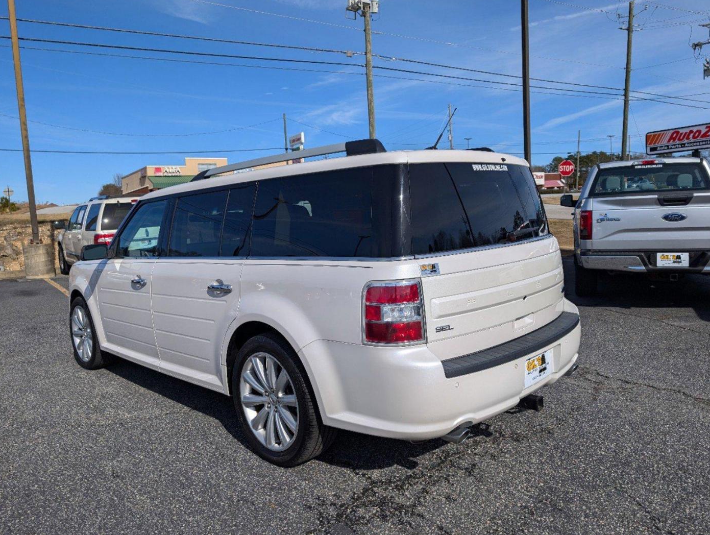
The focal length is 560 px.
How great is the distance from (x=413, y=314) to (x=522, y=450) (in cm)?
135

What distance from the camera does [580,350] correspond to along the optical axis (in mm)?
5519

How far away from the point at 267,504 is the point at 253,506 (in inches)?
2.8

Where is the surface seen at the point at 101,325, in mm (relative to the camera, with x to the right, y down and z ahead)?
(-2376, 542, 5215)

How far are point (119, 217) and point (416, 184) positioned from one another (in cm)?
1196

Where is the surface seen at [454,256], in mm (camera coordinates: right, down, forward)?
(523, -58, 2939)

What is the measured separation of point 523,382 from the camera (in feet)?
10.3

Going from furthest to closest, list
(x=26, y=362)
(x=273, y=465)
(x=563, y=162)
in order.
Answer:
(x=563, y=162) → (x=26, y=362) → (x=273, y=465)

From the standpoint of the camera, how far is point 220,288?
3.62 meters

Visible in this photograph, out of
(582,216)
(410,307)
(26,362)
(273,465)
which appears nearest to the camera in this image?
(410,307)

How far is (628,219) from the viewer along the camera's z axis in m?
6.94

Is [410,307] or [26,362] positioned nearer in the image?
[410,307]

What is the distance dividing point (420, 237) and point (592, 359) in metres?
3.16

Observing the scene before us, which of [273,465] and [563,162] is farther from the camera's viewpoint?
[563,162]

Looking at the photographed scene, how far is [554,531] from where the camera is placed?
2.60 metres

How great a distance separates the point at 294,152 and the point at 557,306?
203 cm

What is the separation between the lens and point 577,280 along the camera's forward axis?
317 inches

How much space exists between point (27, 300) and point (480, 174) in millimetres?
10499

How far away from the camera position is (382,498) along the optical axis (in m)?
2.96

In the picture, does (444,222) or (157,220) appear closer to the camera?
(444,222)

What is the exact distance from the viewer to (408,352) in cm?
272

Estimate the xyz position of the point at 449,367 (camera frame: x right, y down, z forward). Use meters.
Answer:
(0.47, 0.50, 2.78)

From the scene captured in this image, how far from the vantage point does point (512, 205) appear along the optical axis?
3.56 metres
